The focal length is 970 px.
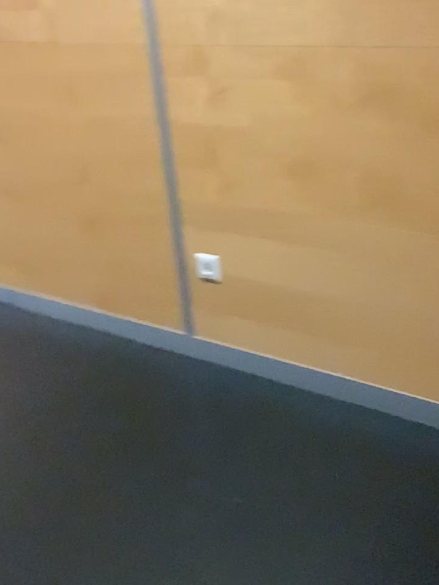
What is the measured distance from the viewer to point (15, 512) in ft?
8.42

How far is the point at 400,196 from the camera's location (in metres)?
2.54

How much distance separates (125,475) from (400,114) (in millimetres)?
1207

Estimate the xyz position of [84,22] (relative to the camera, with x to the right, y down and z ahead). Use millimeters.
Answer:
(-435, -866, 3065)

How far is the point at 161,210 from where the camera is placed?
314 cm

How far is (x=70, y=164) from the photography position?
132 inches

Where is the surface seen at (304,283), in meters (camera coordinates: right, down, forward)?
(0.25, -0.03, 2.87)

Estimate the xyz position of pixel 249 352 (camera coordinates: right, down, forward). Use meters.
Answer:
(0.10, 0.19, 3.13)

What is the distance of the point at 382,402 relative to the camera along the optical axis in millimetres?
2820

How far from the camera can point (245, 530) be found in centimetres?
239

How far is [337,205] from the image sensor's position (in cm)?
269

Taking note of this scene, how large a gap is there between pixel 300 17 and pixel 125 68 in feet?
2.31

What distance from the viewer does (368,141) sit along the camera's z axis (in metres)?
2.54

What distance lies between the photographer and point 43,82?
3305mm
